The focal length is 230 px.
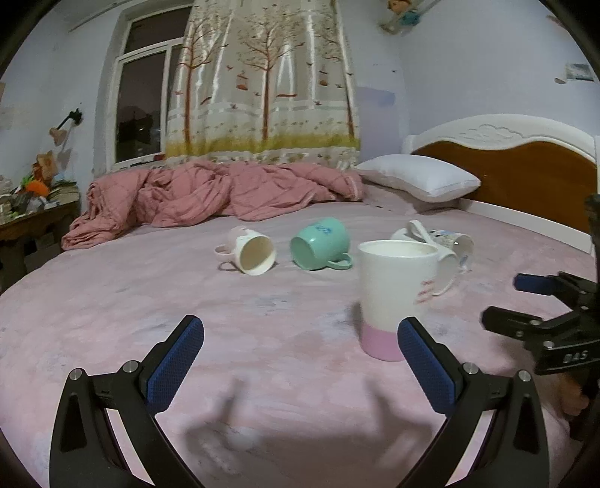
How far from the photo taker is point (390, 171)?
1021 millimetres

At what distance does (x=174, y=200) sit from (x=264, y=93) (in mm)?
849

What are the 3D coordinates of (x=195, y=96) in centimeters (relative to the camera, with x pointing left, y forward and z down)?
(60.8, 103.6, -90.8)

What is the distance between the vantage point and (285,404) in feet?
0.503

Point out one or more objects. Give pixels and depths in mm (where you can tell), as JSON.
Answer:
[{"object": "crumpled pink quilt", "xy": [210, 195], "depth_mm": 935}, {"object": "teal mug", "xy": [321, 244], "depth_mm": 415}, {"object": "small white cup", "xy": [251, 250], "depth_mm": 432}, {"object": "clear glass", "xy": [459, 242]}, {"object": "wooden headboard", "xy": [525, 165]}, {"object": "white pillow", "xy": [420, 176], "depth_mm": 843}]

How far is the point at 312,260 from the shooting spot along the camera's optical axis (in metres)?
0.418

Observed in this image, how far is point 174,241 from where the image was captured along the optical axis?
0.657 m

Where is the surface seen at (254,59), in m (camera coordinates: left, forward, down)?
(0.281, 1.072, -1.213)

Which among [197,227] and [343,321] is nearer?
[343,321]

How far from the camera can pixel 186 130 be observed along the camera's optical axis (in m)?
1.086

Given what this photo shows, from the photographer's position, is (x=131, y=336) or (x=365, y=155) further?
(x=365, y=155)

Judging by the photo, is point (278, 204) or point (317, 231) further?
point (278, 204)

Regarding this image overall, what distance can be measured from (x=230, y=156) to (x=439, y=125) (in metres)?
1.323

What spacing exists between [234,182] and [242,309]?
0.855m

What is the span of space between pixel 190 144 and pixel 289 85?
675mm

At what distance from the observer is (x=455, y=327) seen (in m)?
0.217

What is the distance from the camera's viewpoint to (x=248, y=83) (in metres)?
1.108

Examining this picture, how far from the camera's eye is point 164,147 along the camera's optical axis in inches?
47.37
